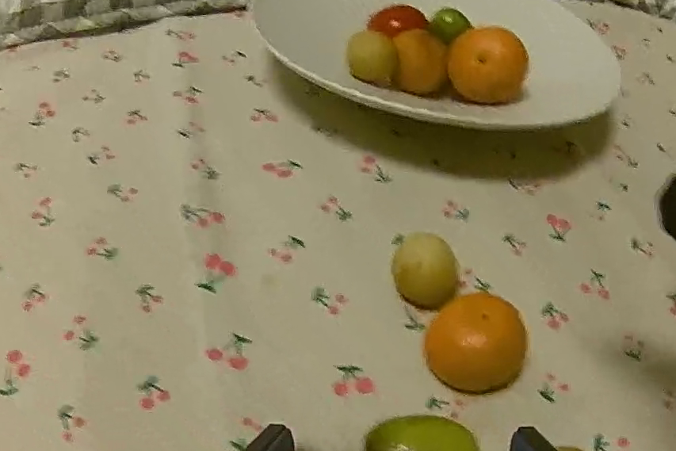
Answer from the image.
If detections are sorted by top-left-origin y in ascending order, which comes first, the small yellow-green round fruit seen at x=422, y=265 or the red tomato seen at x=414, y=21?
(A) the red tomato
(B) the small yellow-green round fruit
A

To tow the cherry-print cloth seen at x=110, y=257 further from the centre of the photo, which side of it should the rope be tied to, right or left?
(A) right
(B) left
B

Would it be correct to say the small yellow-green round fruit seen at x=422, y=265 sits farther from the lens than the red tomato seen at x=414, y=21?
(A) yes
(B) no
B

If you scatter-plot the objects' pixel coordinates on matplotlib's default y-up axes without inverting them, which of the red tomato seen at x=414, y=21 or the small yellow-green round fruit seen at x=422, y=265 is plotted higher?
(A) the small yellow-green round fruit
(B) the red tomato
A

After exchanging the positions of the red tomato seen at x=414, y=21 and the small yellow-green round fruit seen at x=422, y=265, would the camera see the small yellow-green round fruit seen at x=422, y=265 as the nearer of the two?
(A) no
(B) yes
A

